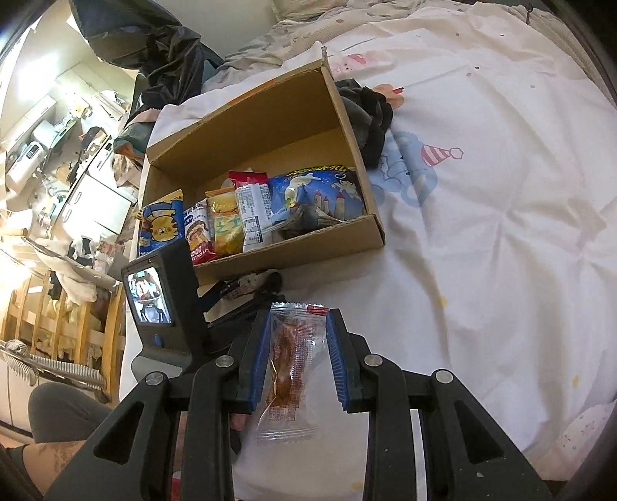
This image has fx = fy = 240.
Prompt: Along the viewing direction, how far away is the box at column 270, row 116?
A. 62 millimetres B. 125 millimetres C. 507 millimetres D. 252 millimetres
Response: D

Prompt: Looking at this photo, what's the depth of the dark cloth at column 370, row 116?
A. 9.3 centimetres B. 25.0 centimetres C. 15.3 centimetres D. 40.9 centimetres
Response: B

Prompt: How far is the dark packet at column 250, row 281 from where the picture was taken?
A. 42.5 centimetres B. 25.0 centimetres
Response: B

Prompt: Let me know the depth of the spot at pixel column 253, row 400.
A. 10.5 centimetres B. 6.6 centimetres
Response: B

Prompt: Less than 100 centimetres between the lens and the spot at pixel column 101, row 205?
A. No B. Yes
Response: A

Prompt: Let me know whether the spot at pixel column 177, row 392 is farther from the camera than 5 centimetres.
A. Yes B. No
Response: A

